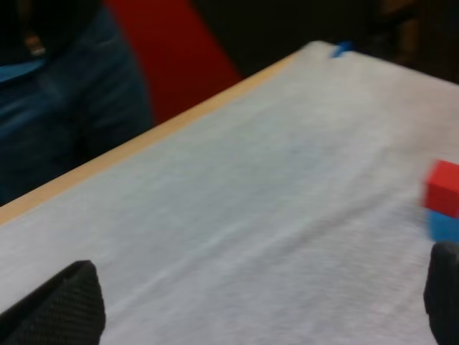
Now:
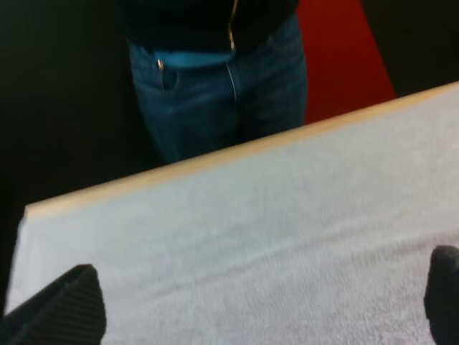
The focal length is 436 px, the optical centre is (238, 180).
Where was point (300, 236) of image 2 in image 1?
[170, 264]
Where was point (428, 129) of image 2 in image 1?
[280, 107]
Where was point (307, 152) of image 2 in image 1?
[160, 159]
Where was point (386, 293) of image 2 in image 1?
[279, 307]
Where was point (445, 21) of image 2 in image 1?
out of view
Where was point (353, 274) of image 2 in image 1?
[239, 295]
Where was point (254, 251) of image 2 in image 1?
[118, 299]
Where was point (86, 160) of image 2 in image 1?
out of view
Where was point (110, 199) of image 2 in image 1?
out of view
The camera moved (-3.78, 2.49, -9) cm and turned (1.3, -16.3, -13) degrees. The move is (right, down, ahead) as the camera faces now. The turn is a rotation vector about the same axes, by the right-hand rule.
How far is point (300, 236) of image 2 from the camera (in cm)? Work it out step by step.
Same point in image 1: (170, 264)
Lens distortion: small
With the camera's turn undone = (170, 264) rotated by (-1.3, 16.3, 13) degrees = (276, 270)
Shift in y = 270 - 236 = 34 px
Pixels from centre = 270 - 180 = 90 px
Depth = (focal length · move down - pixels from centre · move ahead) / shift = (436 · 2.49 - 90 · (-9)) / 34 = (1085.64 - (-810)) / 34 = 1895.64 / 34 = 55.8 cm
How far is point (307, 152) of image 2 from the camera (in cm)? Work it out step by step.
Same point in image 1: (160, 159)
Lens distortion: small
With the camera's turn undone = (160, 159) rotated by (-1.3, 16.3, 13) degrees = (290, 166)
Shift in x = 290 - 307 = -17 px
Pixels from centre = 290 - 238 = 52 px
Depth = (focal length · move right - pixels from centre · move ahead) / shift = (436 · (-3.78) - 52 · (-9)) / (-17) = (-1648.08 - (-468)) / (-17) = -1180.08 / (-17) = 69.4 cm
